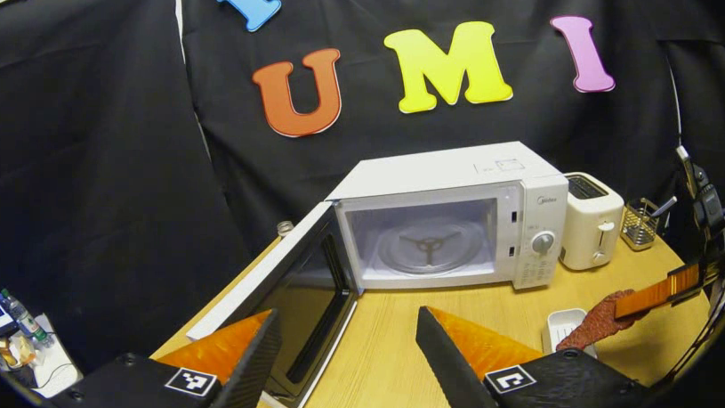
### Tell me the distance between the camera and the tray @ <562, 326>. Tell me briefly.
Looks like 332 mm.

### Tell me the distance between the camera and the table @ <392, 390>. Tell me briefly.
Looks like 321 mm.

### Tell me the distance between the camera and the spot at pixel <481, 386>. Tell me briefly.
Looks like 72 mm.

